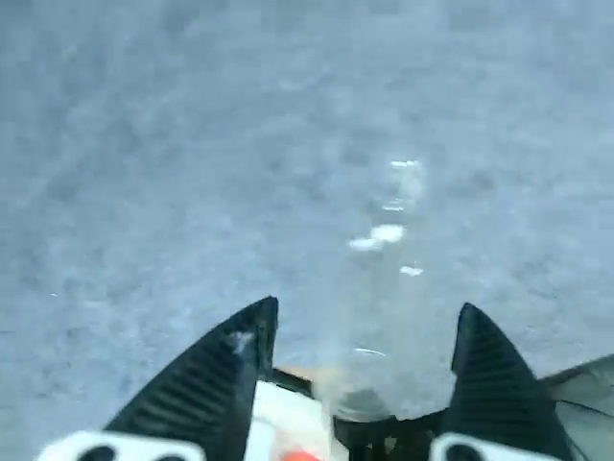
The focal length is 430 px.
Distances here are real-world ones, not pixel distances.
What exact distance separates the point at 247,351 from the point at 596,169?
0.14 metres

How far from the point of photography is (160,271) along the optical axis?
0.20 meters

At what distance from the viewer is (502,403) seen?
0.276ft

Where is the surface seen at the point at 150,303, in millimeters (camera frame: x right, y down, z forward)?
(-81, 35, 209)

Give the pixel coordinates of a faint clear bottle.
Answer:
[389,233]

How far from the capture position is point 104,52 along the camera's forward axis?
14.9 cm

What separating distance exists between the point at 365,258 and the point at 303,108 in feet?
0.23

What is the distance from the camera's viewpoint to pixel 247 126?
0.521 feet

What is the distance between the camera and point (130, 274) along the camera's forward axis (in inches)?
7.91

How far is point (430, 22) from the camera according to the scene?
0.14 meters

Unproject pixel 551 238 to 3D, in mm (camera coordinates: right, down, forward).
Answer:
(92, 3, 171)

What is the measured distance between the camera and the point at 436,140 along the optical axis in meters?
0.15

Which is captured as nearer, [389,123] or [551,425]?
[551,425]

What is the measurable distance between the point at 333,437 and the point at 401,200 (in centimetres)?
14.5

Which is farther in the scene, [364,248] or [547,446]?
[364,248]

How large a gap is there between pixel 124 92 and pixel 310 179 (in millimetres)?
74

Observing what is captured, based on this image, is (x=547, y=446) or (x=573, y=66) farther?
(x=573, y=66)

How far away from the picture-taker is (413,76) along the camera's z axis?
144 mm
